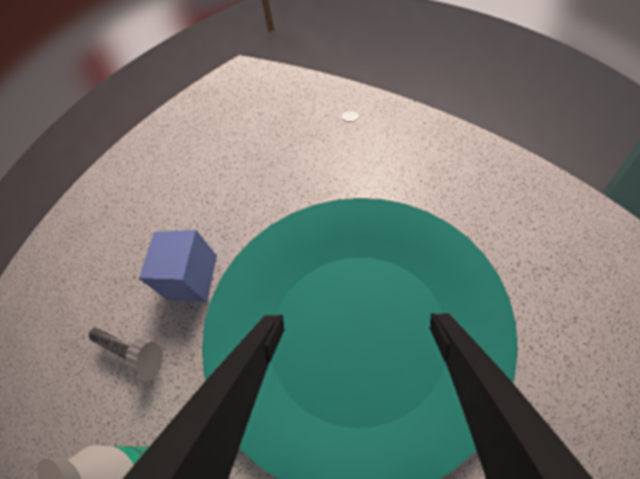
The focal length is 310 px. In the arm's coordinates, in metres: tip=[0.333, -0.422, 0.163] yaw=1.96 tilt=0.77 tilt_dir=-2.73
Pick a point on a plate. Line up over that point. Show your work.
Plate: at (359, 342)
Going straight down, the gripper lands at: (360, 359)
Offset right in the image ≈ -0.002 m
Offset up in the image ≈ 0.014 m
Image right, in the arm's axes = (cos(yaw), sin(yaw)) = (cos(1.96), sin(1.96)) = (-0.379, 0.925)
Image up, in the arm's axes = (-sin(yaw), cos(yaw)) = (-0.925, -0.379)
Move = offset right · image right + offset up · image up = -0.002 · (-0.379, 0.925) + 0.014 · (-0.925, -0.379) = (-0.012, -0.007) m
Target = tip + move = (0.333, -0.422) + (-0.012, -0.007) = (0.321, -0.429) m
Distance to move = √((-0.012)² + (-0.007)²) = 0.014 m
Lined up to begin with (within 0.02 m)? 0.014 < 0.02, so yes
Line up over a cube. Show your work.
Cube: at (179, 265)
Going straight down, the gripper lands at: (360, 359)
Offset right in the image ≈ -0.148 m
Offset up in the image ≈ 0.062 m
Image right, in the arm's axes = (cos(yaw), sin(yaw)) = (cos(1.96), sin(1.96)) = (-0.379, 0.925)
Image up, in the arm's axes = (-sin(yaw), cos(yaw)) = (-0.925, -0.379)
Move = offset right · image right + offset up · image up = -0.148 · (-0.379, 0.925) + 0.062 · (-0.925, -0.379) = (-0.001, -0.160) m
Target = tip + move = (0.333, -0.422) + (-0.001, -0.160) = (0.332, -0.582) m
Distance to move = √((-0.001)² + (-0.160)²) = 0.160 m
Lined up to begin with (within 0.02 m)? 0.160 ≥ 0.02, so no
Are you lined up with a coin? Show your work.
Coin: at (350, 117)
Going straight down, the gripper lands at: (360, 359)
Offset right in the image ≈ -0.007 m
Offset up in the image ≈ 0.302 m
Image right, in the arm's axes = (cos(yaw), sin(yaw)) = (cos(1.96), sin(1.96)) = (-0.379, 0.925)
Image up, in the arm's axes = (-sin(yaw), cos(yaw)) = (-0.925, -0.379)
Move = offset right · image right + offset up · image up = -0.007 · (-0.379, 0.925) + 0.302 · (-0.925, -0.379) = (-0.277, -0.121) m
Target = tip + move = (0.333, -0.422) + (-0.277, -0.121) = (0.056, -0.543) m
Distance to move = √((-0.277)² + (-0.121)²) = 0.302 m
Lined up (within 0.02 m)? 0.302 ≥ 0.02, so no
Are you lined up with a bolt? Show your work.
Bolt: at (138, 357)
Going straight down, the gripper lands at: (360, 359)
Offset right in the image ≈ -0.180 m
Offset up in the image ≈ -0.018 m
Image right, in the arm's axes = (cos(yaw), sin(yaw)) = (cos(1.96), sin(1.96)) = (-0.379, 0.925)
Image up, in the arm's axes = (-sin(yaw), cos(yaw)) = (-0.925, -0.379)
Move = offset right · image right + offset up · image up = -0.180 · (-0.379, 0.925) + (-0.018) · (-0.925, -0.379) = (0.085, -0.160) m
Target = tip + move = (0.333, -0.422) + (0.085, -0.160) = (0.418, -0.582) m
Distance to move = √(0.085² + (-0.160)²) = 0.181 m
Lined up (within 0.02 m)? 0.181 ≥ 0.02, so no
